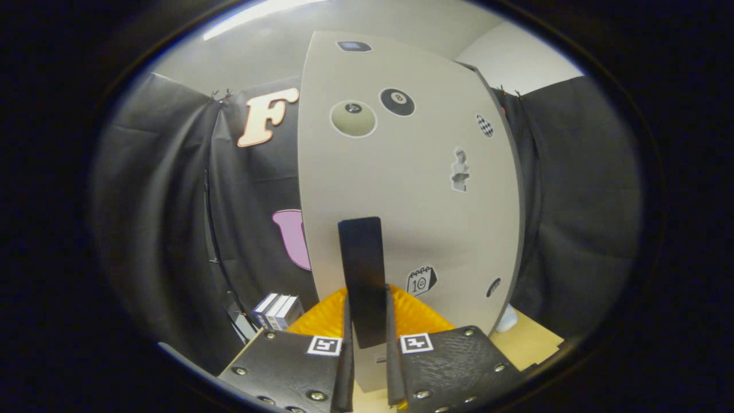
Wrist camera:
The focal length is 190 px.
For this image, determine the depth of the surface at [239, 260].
About 65.5 centimetres.
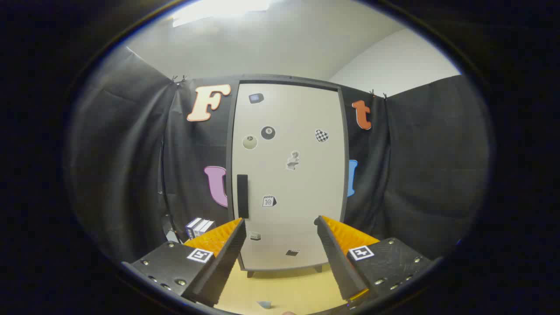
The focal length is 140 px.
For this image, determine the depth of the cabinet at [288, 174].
About 41.5 centimetres.
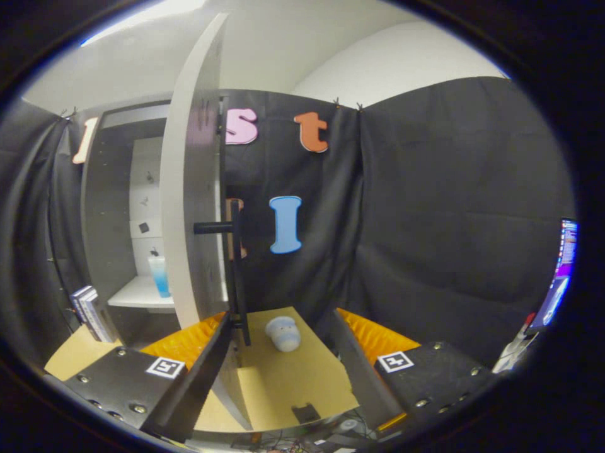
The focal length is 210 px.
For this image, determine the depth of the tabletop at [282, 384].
About 45.6 centimetres.
